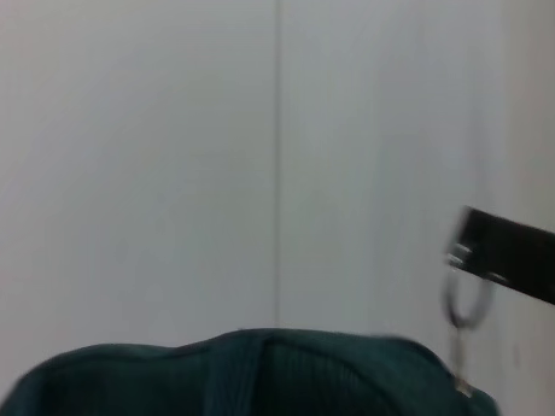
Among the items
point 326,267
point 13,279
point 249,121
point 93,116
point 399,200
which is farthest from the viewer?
point 399,200

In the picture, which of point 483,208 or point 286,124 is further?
point 483,208

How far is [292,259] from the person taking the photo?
0.794m

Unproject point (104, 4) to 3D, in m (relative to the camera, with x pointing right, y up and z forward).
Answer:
(-0.141, 0.166, 0.598)

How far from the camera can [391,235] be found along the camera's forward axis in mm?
987

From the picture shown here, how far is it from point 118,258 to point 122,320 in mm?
50

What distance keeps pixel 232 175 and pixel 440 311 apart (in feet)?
1.690

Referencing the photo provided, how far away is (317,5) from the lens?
0.871 meters

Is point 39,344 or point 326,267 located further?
point 326,267

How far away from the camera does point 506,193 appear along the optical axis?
137.8cm

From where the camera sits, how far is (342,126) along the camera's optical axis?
2.943 ft

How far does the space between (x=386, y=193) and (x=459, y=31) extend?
401mm

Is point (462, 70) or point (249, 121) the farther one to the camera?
point (462, 70)

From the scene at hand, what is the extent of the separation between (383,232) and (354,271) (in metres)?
0.094

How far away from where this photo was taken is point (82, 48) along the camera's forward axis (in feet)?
1.887

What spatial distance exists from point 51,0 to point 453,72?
31.11 inches

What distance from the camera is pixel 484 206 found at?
4.190 ft

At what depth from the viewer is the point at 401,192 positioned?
1.019 meters

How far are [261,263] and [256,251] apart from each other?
0.014 metres

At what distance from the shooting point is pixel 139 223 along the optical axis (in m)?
0.611

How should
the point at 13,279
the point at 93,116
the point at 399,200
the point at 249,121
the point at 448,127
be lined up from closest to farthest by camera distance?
the point at 13,279
the point at 93,116
the point at 249,121
the point at 399,200
the point at 448,127

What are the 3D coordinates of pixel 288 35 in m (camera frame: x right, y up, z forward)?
(0.013, 0.191, 0.816)

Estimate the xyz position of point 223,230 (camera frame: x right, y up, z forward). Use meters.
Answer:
(-0.051, -0.022, 0.701)
